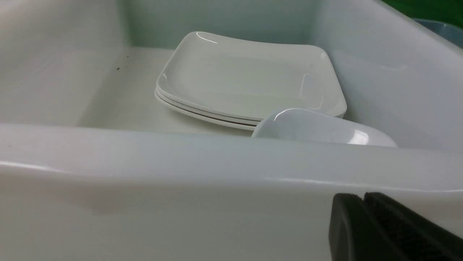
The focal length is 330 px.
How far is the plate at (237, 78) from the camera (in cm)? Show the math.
True span ≈ 22.9 cm
Edges: (164, 68), (341, 90)
Span in the image = √((341 - 164)² + (90 - 68)²) = 178 px
Distance = focal length · true span / span in the image = 330 · 22.9 / 178 = 42.5 cm
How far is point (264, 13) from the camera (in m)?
0.541
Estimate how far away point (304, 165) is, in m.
0.135
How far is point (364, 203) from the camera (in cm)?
10.6
